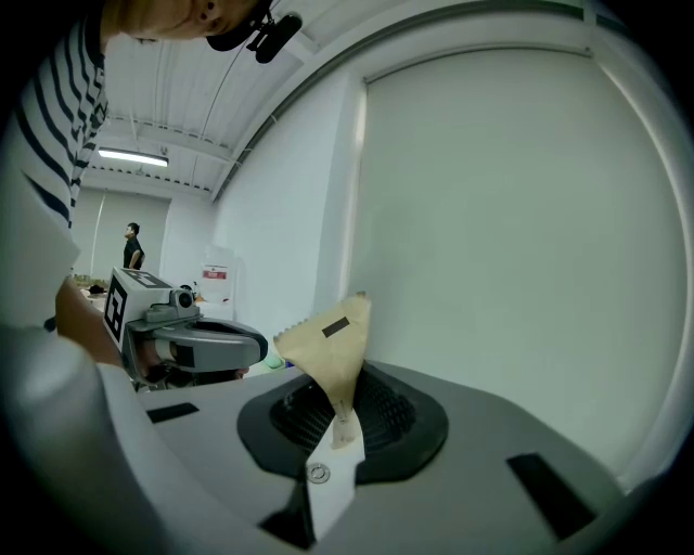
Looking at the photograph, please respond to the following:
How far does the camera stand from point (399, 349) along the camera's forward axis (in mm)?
560

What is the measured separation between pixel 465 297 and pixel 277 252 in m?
0.850

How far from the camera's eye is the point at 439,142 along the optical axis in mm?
500

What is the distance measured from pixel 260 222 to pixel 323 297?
773 millimetres

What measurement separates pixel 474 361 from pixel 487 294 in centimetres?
21.8

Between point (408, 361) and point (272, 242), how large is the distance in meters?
0.876

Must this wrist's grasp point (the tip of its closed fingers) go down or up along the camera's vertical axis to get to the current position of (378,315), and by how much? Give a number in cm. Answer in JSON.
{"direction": "down", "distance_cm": 9.8}

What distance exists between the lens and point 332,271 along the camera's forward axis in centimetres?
67.3

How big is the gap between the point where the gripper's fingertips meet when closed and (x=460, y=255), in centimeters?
52.7

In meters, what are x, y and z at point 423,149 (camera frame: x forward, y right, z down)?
(0.541, 0.308, -0.528)

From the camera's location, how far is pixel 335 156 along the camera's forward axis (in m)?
0.624

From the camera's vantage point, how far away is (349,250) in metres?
0.723

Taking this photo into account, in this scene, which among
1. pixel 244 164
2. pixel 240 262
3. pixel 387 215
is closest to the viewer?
pixel 387 215

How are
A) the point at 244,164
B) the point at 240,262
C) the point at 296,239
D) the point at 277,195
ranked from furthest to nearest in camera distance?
1. the point at 244,164
2. the point at 240,262
3. the point at 277,195
4. the point at 296,239

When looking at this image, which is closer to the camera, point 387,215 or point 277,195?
point 387,215

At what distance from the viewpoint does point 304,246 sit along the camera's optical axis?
662mm

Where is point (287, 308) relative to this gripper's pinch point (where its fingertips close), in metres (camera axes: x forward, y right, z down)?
(0.609, -0.271, 0.090)

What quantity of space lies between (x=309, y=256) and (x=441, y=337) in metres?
0.563

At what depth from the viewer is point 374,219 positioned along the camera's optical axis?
2.164ft

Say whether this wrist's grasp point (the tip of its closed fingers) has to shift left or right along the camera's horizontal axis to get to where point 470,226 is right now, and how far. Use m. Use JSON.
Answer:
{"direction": "right", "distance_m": 0.400}

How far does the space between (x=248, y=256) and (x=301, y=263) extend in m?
0.707

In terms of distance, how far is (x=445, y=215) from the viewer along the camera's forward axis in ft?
1.629

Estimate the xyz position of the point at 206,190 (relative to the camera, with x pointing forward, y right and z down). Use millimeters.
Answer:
(2872, -3346, -2046)

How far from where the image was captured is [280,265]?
2.560 feet

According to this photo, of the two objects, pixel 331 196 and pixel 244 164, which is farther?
pixel 244 164

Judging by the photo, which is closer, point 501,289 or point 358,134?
point 501,289

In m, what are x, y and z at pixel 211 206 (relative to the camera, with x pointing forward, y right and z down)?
(3.033, -3.225, -1.666)
